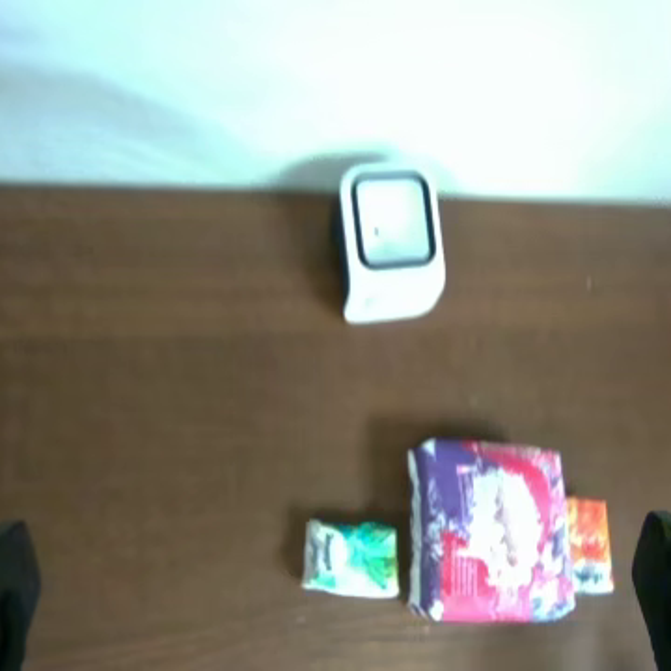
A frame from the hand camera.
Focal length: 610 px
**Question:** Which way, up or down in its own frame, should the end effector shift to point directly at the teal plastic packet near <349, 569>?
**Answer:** Down.

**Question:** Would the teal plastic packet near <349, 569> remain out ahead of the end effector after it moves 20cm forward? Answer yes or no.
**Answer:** Yes.

